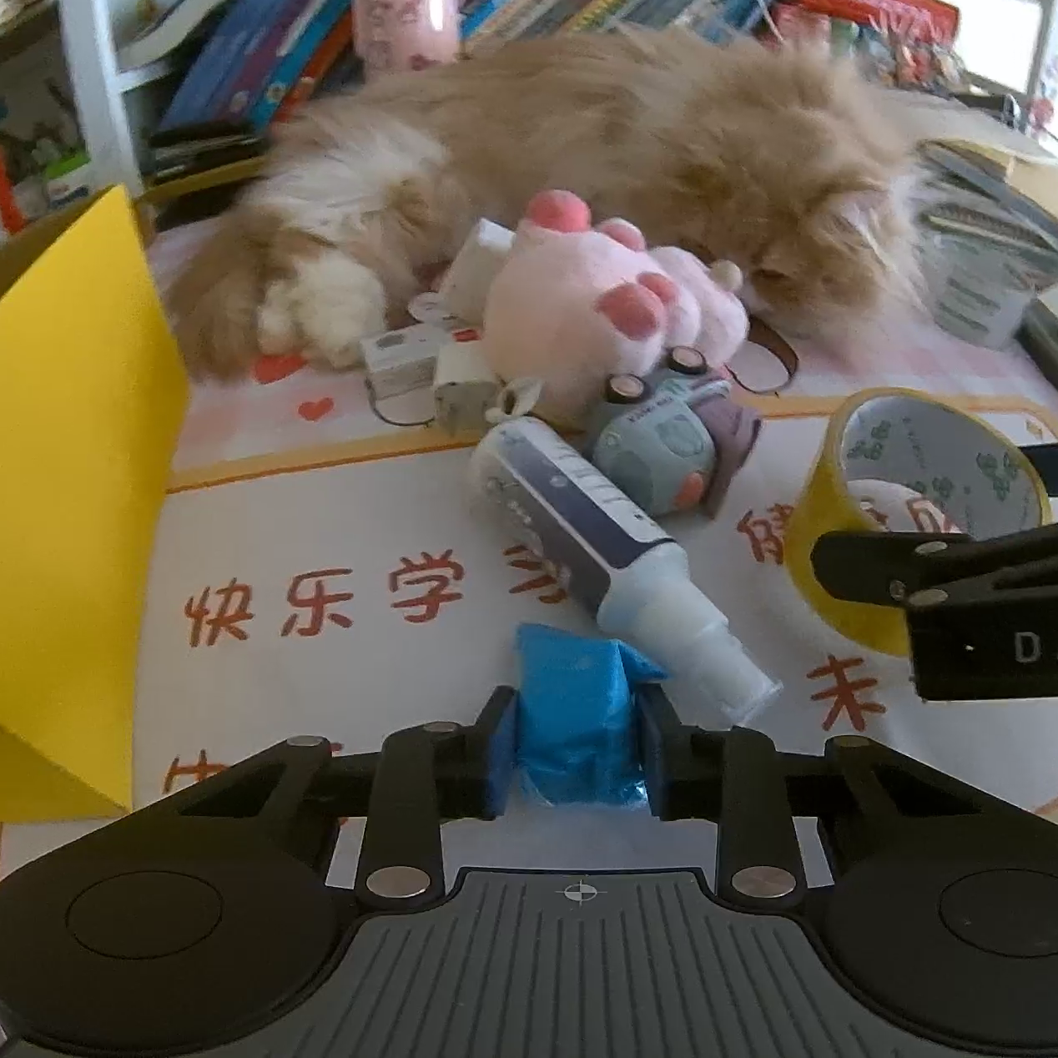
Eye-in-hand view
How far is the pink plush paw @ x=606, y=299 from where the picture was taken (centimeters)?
18.6cm
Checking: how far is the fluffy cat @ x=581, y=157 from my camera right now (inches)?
11.7in
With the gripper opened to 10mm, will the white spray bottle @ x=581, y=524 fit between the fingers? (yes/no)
no
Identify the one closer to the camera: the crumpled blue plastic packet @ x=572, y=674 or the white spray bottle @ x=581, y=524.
the crumpled blue plastic packet
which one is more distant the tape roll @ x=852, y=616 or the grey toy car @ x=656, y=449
the grey toy car
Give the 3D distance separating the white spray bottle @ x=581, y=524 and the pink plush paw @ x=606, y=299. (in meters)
0.073m
